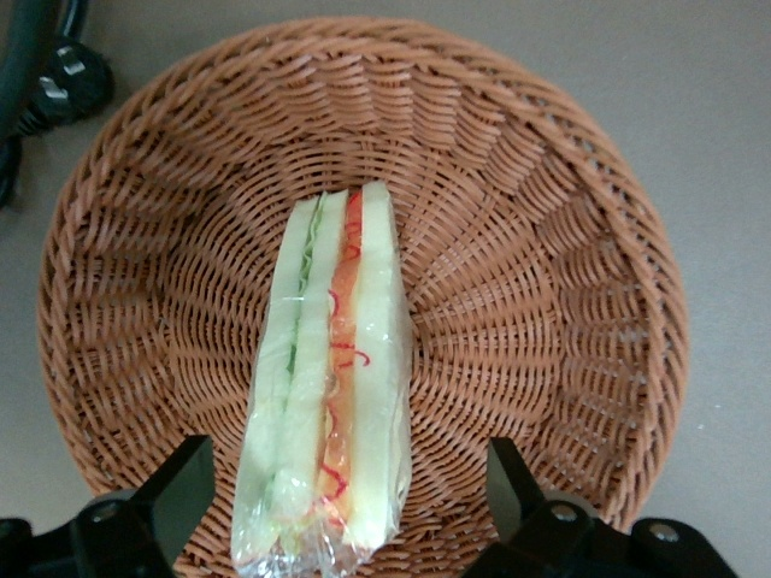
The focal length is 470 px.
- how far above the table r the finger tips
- 4.0 inches
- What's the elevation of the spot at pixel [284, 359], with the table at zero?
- 3.7 inches
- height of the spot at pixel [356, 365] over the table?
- 3.8 inches
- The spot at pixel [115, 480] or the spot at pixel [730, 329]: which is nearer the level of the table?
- The spot at pixel [730, 329]
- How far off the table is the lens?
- 9.8 inches
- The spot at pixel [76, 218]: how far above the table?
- 2.2 inches
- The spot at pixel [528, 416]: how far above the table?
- 0.6 inches
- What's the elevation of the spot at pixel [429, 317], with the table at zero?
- 0.8 inches
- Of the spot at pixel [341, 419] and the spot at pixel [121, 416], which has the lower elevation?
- The spot at pixel [121, 416]
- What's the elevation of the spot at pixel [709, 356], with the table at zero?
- 0.0 inches
